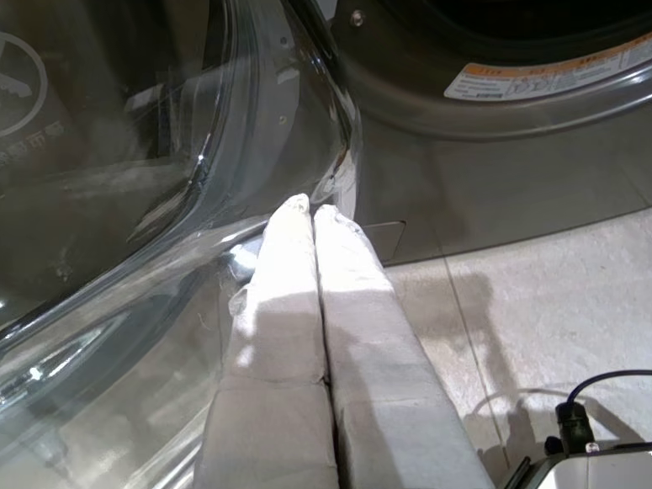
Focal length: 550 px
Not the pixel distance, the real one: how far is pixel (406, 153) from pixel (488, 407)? 37cm
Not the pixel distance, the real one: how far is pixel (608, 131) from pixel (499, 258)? 26cm
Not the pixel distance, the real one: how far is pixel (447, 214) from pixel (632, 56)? 24cm
